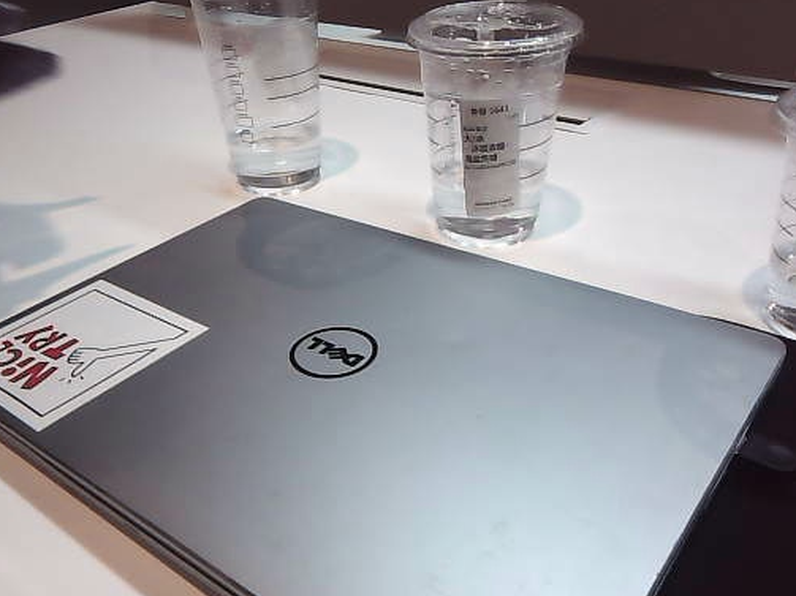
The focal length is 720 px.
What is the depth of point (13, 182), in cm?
57.0
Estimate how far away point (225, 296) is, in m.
0.36
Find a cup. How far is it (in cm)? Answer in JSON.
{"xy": [258, 33], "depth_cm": 45.5}
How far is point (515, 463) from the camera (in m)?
0.26
